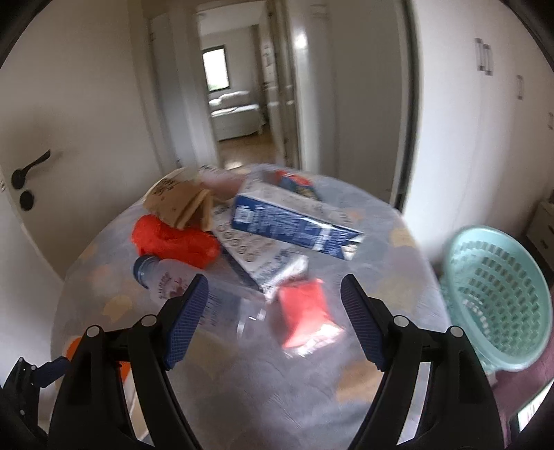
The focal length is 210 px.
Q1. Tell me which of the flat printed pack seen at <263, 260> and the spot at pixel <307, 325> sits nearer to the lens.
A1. the spot at pixel <307, 325>

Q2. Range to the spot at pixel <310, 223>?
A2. ~20.7 cm

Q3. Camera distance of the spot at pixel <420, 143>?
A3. ~44.2 cm

